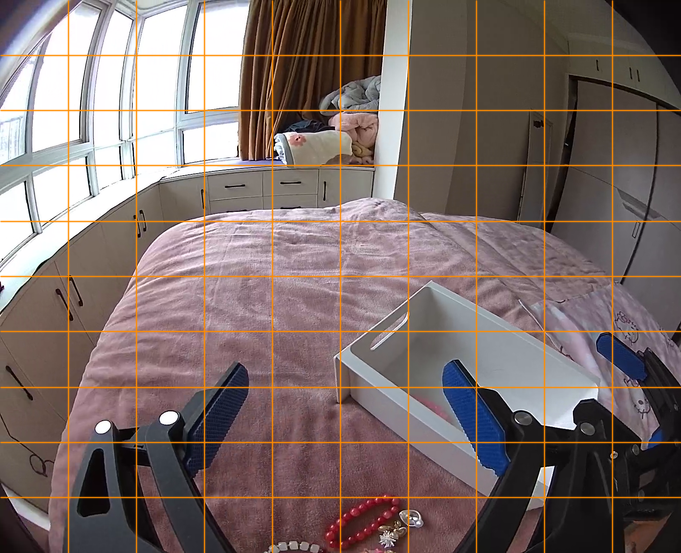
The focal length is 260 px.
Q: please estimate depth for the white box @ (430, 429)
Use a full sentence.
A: In camera coordinates, the white box @ (430, 429) has a depth of 19.6 centimeters.
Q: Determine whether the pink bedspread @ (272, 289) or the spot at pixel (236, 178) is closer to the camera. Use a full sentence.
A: The nearer to the camera, of the pink bedspread @ (272, 289) and the spot at pixel (236, 178), is the pink bedspread @ (272, 289).
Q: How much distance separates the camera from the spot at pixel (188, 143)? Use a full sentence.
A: The camera sees the spot at pixel (188, 143) at a depth of 165.5 centimeters.
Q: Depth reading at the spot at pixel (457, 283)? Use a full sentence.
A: The estimated depth of the spot at pixel (457, 283) from the camera is 46.6 centimeters.
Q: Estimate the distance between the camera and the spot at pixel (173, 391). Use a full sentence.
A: Looking through the camera, the spot at pixel (173, 391) is about 27.4 centimeters away.
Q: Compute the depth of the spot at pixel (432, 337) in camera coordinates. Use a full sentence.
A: By my estimate, the spot at pixel (432, 337) is 38.5 centimeters from the camera.
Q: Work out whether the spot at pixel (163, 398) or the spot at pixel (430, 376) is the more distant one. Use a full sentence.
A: Between the spot at pixel (430, 376) and the spot at pixel (163, 398), the one that lies farther from the camera is the spot at pixel (430, 376).
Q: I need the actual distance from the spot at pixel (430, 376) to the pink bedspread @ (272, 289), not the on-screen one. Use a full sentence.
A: As the crow flies, the spot at pixel (430, 376) to the pink bedspread @ (272, 289) is 30.5 centimeters.
